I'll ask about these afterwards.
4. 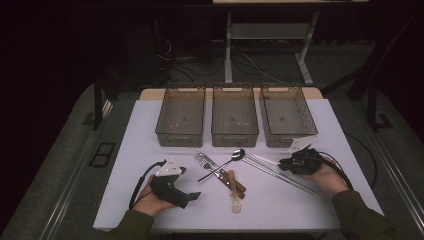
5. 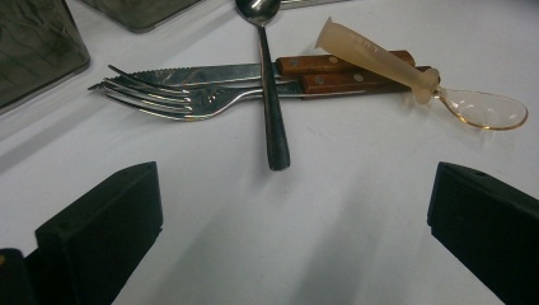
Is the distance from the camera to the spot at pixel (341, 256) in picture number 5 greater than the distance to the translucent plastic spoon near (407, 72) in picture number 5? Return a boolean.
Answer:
False
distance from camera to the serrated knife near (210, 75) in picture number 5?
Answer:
Around 16 cm
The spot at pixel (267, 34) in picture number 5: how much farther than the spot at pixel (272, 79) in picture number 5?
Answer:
Around 4 cm
